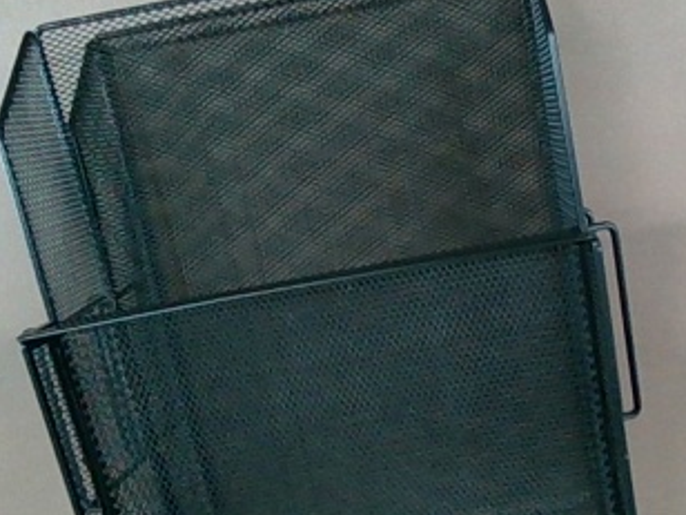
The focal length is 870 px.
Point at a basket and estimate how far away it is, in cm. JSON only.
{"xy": [324, 360], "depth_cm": 52.0}
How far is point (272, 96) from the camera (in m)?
0.487
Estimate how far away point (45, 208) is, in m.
0.395
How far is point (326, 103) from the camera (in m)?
0.488
